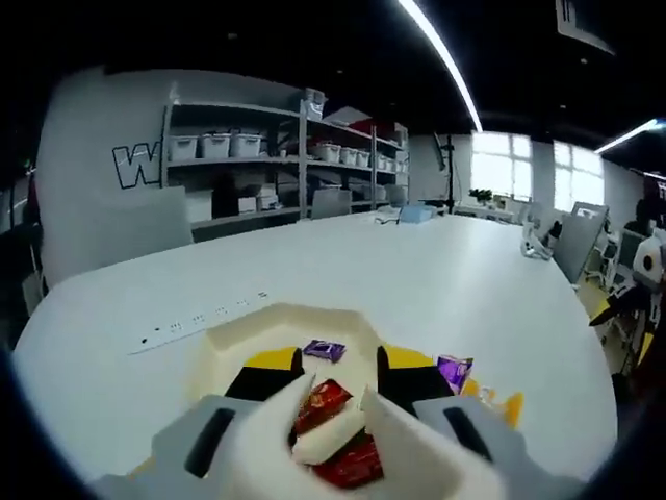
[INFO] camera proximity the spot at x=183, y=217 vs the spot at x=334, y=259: The spot at x=334, y=259.
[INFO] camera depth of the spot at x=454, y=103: 3.12 m.
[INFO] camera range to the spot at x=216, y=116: 1.65 m.
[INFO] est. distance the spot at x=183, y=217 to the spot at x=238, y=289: 0.62 m.
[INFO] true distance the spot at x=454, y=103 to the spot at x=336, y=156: 2.83 m.
